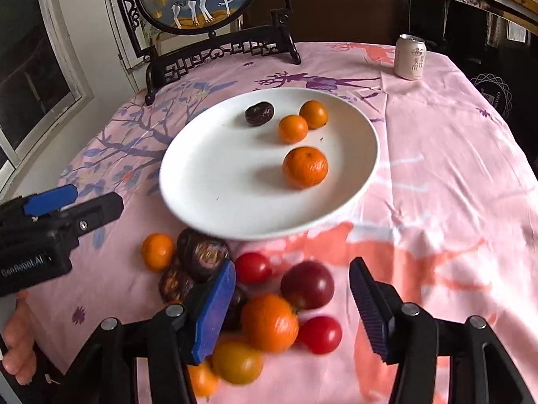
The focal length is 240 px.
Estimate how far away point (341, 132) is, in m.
0.29
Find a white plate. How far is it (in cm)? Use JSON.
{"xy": [218, 188], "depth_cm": 26.4}
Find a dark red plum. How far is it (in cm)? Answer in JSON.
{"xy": [307, 285], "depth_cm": 16.2}
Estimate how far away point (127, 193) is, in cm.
28.8
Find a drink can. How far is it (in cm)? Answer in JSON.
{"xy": [410, 57], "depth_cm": 37.6}
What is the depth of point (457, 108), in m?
0.33
